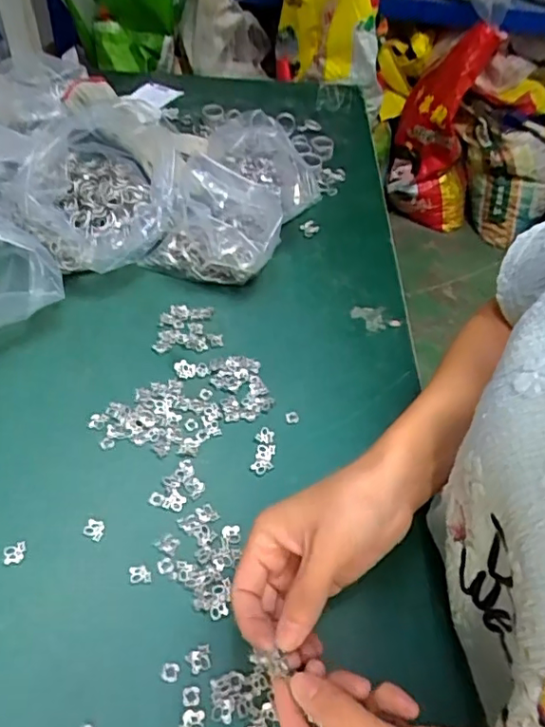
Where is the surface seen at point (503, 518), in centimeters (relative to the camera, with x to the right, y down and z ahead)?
(10.1, 6.8, 25.0)

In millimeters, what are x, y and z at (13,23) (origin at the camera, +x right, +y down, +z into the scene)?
(-323, -424, 713)

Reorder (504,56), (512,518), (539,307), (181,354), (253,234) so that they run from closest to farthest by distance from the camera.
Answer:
(512,518) < (539,307) < (181,354) < (253,234) < (504,56)

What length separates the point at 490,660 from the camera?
1.007 feet

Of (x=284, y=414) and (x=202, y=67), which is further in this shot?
(x=202, y=67)

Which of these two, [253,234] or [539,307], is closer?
[539,307]

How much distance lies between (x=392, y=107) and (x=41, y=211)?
59.39 inches

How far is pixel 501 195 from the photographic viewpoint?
70.25 inches

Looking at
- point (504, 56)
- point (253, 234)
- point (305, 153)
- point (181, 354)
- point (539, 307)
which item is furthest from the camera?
point (504, 56)

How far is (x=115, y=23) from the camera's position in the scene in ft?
4.82

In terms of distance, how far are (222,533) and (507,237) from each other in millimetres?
1722

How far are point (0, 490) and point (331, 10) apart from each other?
148.9cm

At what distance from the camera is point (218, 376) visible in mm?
478

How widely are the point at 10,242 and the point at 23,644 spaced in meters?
0.29

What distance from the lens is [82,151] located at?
1.876ft

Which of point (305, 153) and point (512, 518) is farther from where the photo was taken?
point (305, 153)

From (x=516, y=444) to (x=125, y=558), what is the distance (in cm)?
26.0

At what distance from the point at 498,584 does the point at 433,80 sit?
1695mm

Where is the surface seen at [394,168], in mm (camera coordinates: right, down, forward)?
(370, -592, 1735)

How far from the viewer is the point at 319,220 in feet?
2.03

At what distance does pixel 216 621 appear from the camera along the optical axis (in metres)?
0.36

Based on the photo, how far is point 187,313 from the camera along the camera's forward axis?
52.2 centimetres

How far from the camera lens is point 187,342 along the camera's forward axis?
50.2 cm
